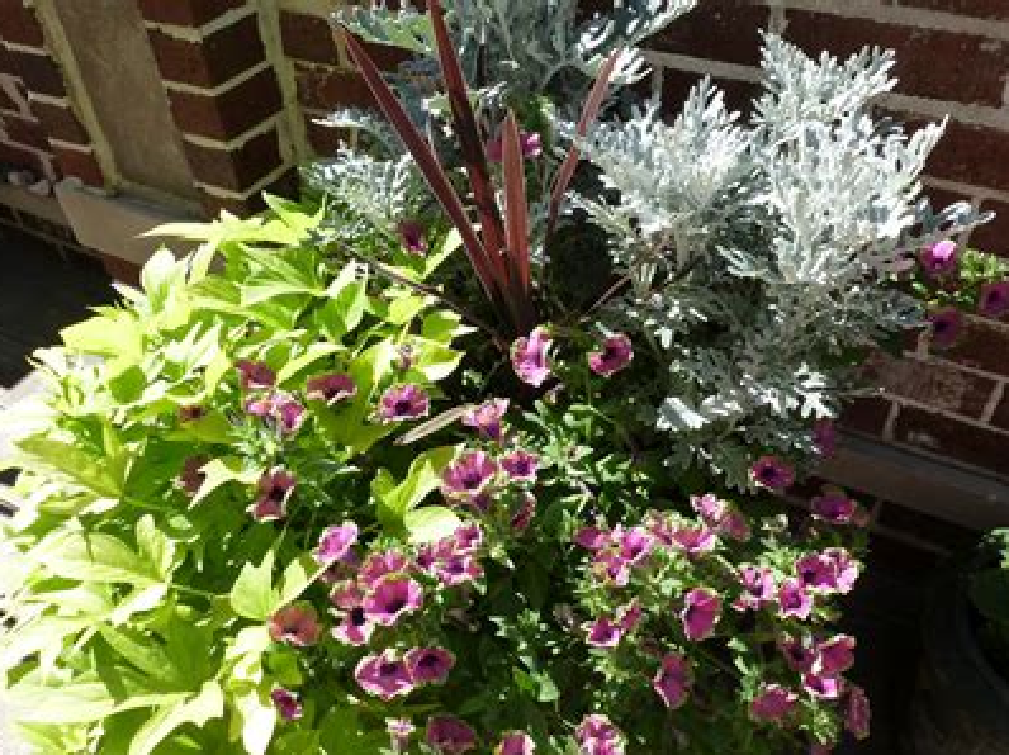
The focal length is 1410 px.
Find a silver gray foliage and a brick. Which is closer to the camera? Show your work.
Silver gray foliage: at (766, 249), depth: about 121.0 cm
Brick: at (979, 447), depth: about 147.4 cm
Compare the depths: 121.0 < 147.4
Closer to the camera: silver gray foliage
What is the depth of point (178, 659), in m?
1.171
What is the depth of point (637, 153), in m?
1.175
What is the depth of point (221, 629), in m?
1.216
